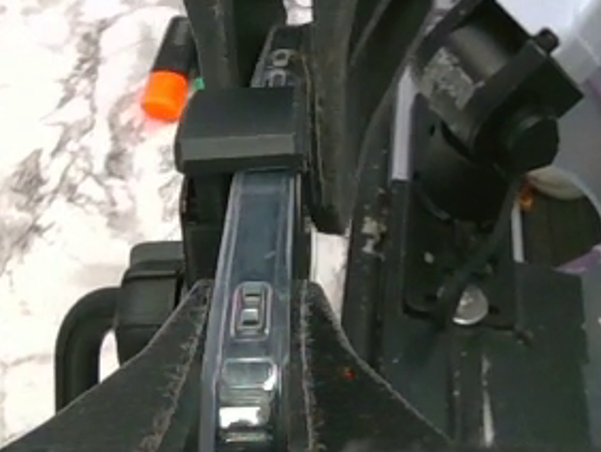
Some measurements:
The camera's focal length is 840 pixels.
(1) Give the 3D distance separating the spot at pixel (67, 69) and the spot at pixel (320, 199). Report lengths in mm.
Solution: Roughly 450mm in a straight line.
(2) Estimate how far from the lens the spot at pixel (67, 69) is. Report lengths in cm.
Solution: I'd say 59.1cm.
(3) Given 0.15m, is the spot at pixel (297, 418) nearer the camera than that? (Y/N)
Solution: Y
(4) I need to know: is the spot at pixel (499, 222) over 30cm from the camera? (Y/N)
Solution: Y
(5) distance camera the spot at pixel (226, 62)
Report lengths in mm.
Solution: About 186mm.
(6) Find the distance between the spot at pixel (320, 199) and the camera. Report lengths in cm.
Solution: Somewhere near 18.8cm.
